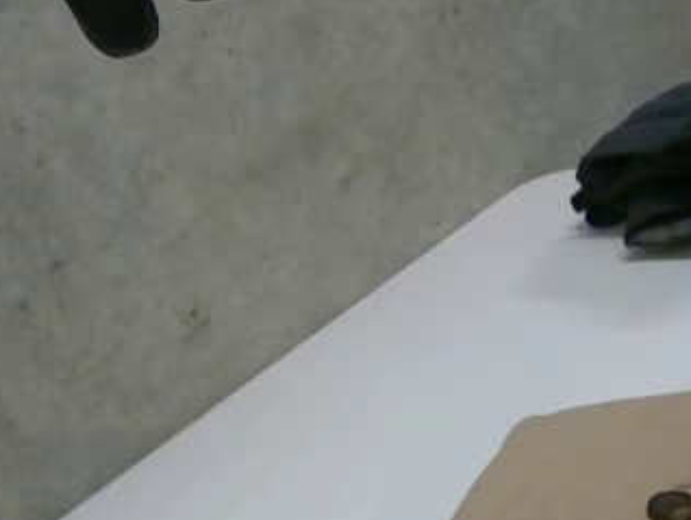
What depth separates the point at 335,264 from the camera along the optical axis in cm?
83.2

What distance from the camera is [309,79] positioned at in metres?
0.826

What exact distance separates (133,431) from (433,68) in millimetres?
478

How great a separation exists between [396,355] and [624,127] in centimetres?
24.8

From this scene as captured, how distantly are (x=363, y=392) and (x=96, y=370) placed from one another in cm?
22.6

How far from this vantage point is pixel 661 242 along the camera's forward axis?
605 millimetres

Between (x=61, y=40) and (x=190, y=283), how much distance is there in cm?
21.9

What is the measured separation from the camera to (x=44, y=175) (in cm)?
68.6

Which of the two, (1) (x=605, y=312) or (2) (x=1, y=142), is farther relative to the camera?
(2) (x=1, y=142)

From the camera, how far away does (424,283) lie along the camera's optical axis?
0.791 meters

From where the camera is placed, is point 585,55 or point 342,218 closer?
point 342,218

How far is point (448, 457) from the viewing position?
0.468 m

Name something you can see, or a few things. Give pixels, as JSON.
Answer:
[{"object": "button", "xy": [674, 508]}]

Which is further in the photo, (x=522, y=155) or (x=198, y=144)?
(x=522, y=155)

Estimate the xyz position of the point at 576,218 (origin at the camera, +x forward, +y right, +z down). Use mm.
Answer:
(755, 210, -38)

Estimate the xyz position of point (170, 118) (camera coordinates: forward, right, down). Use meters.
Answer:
(0.744, -0.146, -0.120)

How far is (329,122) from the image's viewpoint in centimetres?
83.6

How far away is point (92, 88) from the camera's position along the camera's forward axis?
709 millimetres
